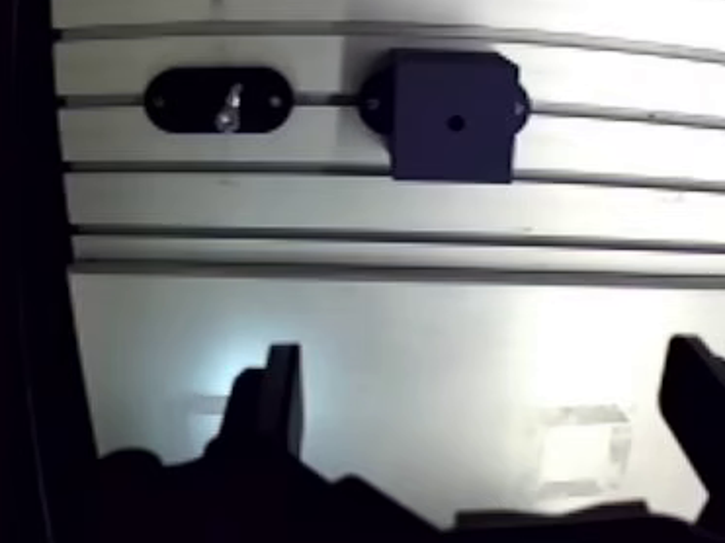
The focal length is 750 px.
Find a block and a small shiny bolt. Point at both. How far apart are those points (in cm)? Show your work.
Block: at (452, 114), depth ≈ 44.2 cm
Small shiny bolt: at (231, 106), depth ≈ 47.1 cm
Gap across the image ≈ 13.8 cm
Depth gap = 47.1 - 44.2 = 2.9 cm
Straight-line distance = √(gap across the image² + depth gap²) = √(13.8² + 2.9²) = 14.1 cm
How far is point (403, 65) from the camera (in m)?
0.432
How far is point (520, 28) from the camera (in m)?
0.487
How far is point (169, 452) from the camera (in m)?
0.614
